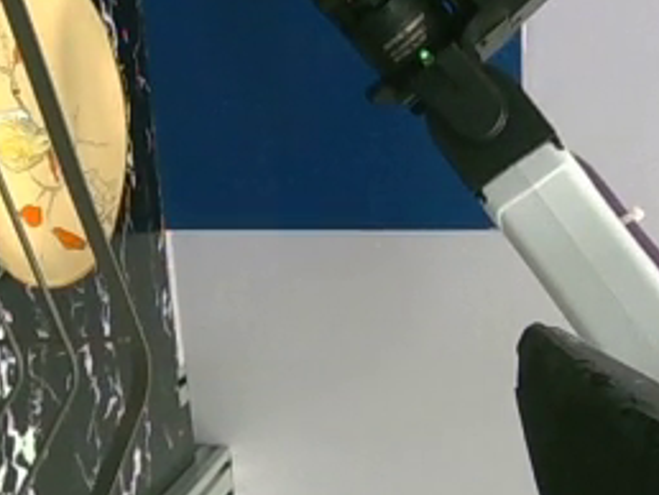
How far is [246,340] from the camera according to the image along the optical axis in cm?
92.0

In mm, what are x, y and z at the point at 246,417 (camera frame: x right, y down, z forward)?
(-79, 158, 937)

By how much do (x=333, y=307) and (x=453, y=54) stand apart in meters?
0.38

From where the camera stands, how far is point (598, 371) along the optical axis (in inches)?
4.78

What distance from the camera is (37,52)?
56.7 centimetres

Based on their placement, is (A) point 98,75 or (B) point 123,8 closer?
(A) point 98,75

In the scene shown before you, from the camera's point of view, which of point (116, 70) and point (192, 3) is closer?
point (116, 70)

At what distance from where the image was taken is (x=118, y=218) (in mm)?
737

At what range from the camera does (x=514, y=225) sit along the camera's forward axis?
1.847 feet

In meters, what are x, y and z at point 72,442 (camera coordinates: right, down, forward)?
(-0.172, 0.130, 0.657)

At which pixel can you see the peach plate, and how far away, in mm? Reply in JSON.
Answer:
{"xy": [39, 118], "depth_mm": 605}

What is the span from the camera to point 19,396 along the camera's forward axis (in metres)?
0.59

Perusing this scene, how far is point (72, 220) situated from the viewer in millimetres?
638

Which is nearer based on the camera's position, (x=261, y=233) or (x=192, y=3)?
(x=192, y=3)

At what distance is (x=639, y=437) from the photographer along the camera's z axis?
0.354 ft

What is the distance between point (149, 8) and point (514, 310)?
0.39 m

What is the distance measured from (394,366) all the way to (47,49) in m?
0.43

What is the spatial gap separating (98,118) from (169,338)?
22.8 centimetres
